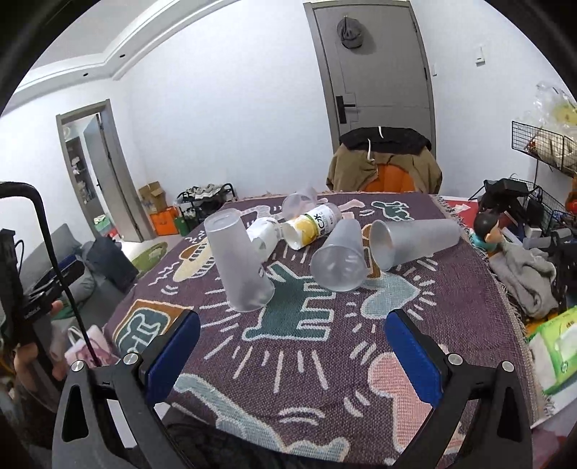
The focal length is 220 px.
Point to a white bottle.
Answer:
(263, 236)

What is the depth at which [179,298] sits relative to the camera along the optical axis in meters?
0.399

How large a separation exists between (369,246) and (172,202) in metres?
2.690

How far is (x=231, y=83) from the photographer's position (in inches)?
59.73

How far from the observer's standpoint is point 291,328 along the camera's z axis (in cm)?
30.5

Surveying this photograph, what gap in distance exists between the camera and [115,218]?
2.626 m

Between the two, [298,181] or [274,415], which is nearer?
[274,415]

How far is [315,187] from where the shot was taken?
76.55 inches

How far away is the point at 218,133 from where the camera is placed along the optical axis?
1828 millimetres

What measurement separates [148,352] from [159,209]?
288.5 centimetres

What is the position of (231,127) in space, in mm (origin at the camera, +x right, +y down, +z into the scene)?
(-550, -1097, 1773)

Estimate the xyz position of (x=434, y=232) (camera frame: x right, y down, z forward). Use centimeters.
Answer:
(25.8, -2.8, 34.2)

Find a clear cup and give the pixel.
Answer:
(298, 204)

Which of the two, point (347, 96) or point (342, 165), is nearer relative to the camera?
point (342, 165)

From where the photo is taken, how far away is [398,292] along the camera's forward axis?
31.3 centimetres

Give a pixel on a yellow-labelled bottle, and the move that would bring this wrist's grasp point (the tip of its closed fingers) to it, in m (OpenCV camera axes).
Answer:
(313,226), offset (0.044, -0.079, 0.318)

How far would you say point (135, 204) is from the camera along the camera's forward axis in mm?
2351

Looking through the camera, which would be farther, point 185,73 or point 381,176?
point 185,73

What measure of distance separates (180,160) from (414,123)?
7.602 ft

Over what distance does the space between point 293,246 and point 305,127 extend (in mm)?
1544
